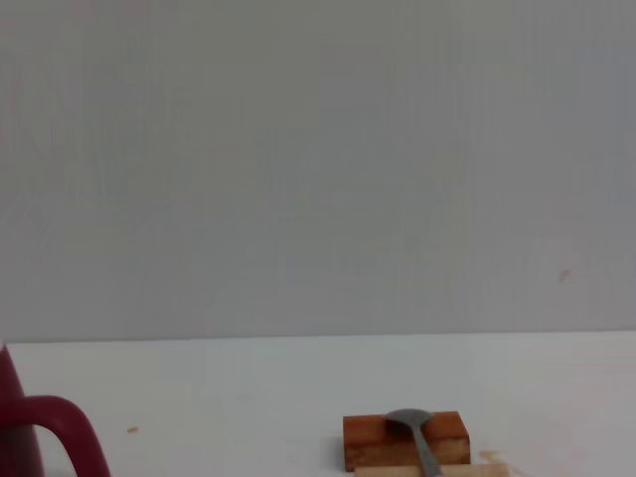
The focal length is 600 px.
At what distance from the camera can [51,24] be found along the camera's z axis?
45.2cm

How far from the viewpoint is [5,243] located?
0.50 meters

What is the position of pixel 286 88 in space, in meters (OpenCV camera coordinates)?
(-0.029, -0.113, 0.452)

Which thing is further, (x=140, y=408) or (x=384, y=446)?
(x=140, y=408)

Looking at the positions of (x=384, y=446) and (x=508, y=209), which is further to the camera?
(x=508, y=209)

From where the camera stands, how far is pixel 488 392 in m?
0.39

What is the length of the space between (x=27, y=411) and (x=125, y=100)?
0.977ft

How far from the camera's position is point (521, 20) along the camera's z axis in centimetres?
43.0

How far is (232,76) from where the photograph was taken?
45.2 cm

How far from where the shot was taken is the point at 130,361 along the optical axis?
0.47 m

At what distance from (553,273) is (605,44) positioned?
0.570 feet

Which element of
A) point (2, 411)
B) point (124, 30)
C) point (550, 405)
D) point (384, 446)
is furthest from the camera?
point (124, 30)

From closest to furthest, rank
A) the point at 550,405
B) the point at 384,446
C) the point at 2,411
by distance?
the point at 2,411
the point at 384,446
the point at 550,405

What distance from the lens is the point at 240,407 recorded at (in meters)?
0.38

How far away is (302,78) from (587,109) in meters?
0.21

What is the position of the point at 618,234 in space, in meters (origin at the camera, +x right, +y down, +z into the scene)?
(0.227, -0.005, 0.470)

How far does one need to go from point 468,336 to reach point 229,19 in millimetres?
306

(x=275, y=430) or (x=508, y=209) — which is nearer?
(x=275, y=430)

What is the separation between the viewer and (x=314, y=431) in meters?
0.34

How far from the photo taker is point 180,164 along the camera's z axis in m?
0.47

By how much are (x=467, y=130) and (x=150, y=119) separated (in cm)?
24.2

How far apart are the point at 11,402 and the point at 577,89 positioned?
1.341 ft

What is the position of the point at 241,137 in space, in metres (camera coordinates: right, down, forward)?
(-0.064, -0.079, 0.464)
